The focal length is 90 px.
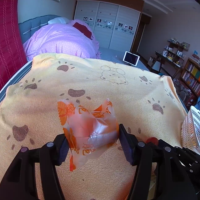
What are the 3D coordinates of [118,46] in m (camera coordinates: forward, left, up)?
(3.197, -0.713, 2.044)

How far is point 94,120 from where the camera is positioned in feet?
0.31

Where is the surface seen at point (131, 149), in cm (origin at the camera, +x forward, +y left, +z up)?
(7.1, -2.7, -4.2)

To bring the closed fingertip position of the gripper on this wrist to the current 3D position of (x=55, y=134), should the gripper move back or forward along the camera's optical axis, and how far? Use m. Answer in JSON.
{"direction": "forward", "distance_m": 0.020}

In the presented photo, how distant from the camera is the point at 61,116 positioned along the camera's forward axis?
95mm

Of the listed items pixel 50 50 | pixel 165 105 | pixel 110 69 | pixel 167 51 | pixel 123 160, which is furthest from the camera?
pixel 167 51

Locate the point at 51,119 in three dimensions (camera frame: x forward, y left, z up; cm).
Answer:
(16.6, 9.6, -3.8)

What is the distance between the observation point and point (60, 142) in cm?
7.7

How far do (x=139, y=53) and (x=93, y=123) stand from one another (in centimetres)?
549.5

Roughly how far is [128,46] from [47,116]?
12.654ft

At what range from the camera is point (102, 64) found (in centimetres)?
36.6

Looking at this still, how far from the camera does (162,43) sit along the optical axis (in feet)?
8.21

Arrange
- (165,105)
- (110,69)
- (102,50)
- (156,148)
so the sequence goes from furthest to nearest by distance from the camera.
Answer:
(102,50)
(110,69)
(165,105)
(156,148)

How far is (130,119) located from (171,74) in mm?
2961

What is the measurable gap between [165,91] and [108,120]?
1.201ft

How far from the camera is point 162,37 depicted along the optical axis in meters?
2.44

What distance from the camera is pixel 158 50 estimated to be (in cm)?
275.7

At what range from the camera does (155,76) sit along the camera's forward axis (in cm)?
41.1

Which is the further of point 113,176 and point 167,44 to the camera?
point 167,44

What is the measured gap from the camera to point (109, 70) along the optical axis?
34.8cm

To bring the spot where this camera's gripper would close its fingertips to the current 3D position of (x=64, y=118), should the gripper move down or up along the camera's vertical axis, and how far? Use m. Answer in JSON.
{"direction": "up", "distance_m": 0.017}

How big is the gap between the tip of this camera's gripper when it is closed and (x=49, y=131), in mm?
92

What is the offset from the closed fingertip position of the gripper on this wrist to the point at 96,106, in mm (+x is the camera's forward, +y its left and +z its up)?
(75, 2, 22)

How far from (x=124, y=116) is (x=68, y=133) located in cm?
15.2

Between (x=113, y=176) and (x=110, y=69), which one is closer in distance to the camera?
(x=113, y=176)

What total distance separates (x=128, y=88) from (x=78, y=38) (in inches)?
35.13

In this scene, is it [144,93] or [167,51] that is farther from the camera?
[167,51]
